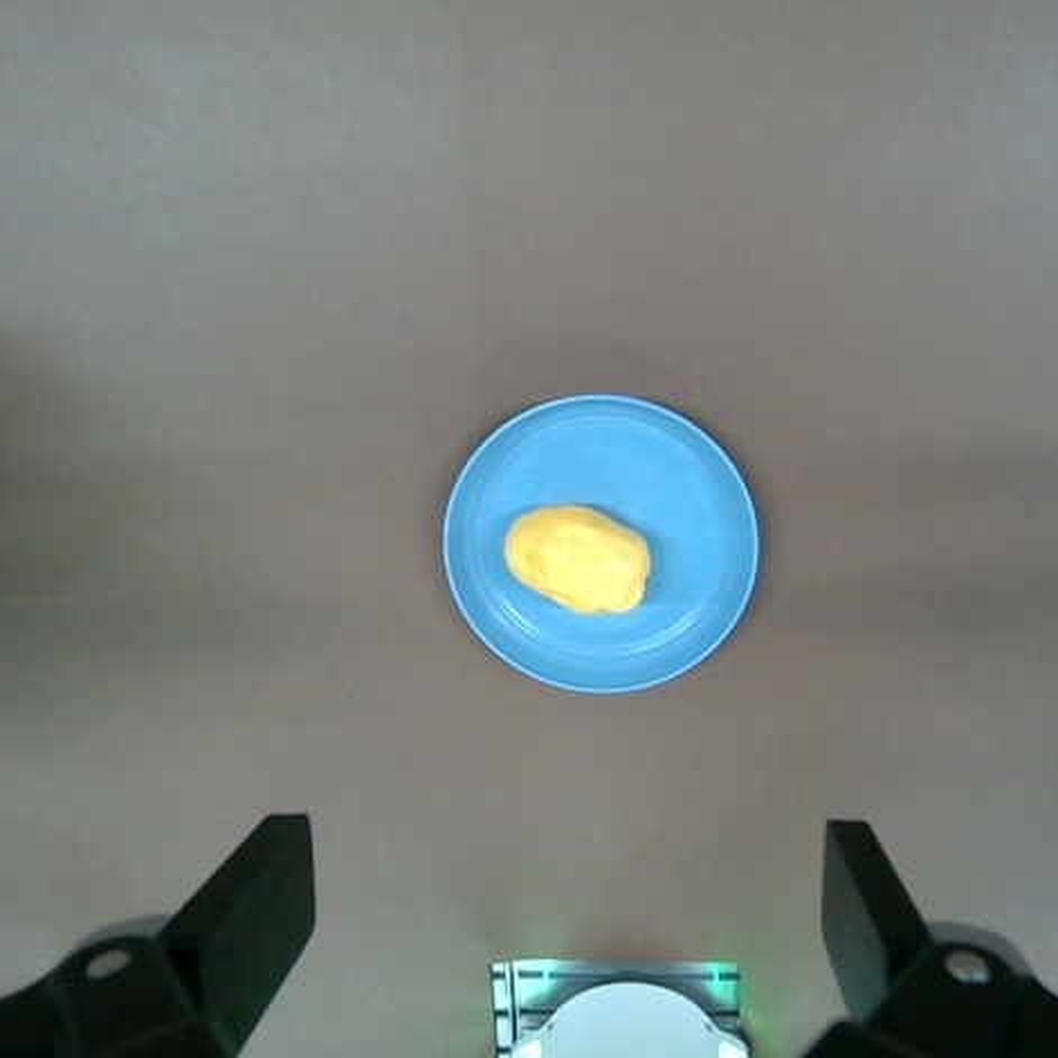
**Set the gripper width for the potato: how wide is it? [metres] Digits only.**
0.062

**Now find how far the blue plate at pixel (x=686, y=632) is from the potato at pixel (x=576, y=555). [metres] Digits only.**
0.100

**Please tell me how long the potato is. [metres] Digits only.**
0.089

